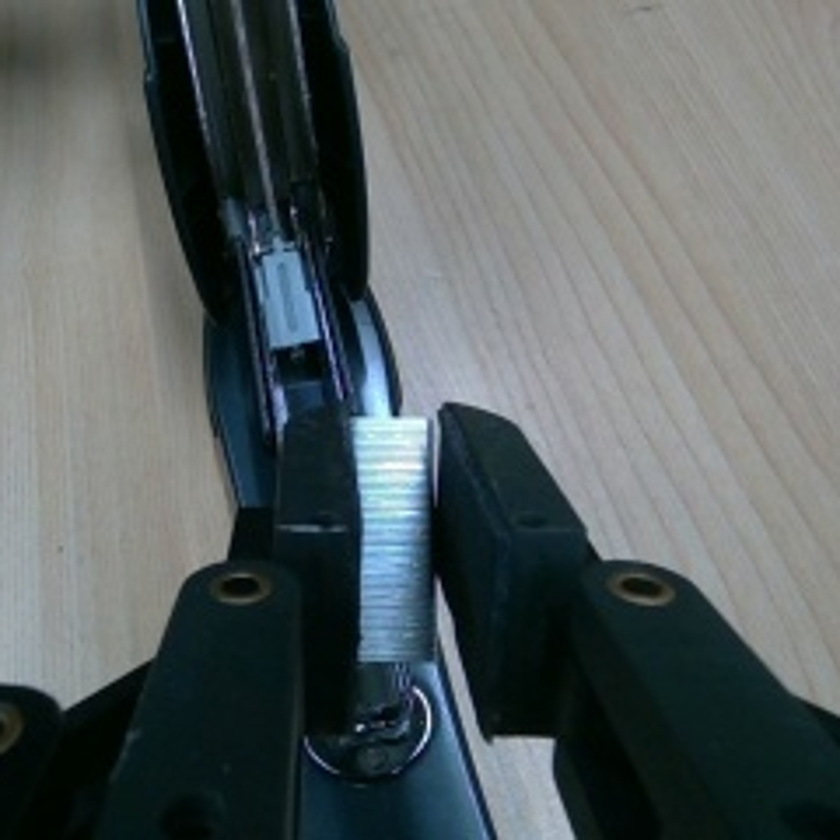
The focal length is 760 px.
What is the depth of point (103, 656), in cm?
18.9
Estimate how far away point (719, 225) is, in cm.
24.3
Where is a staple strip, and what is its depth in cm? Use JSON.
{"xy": [393, 526], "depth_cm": 9.9}
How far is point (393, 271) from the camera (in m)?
0.243
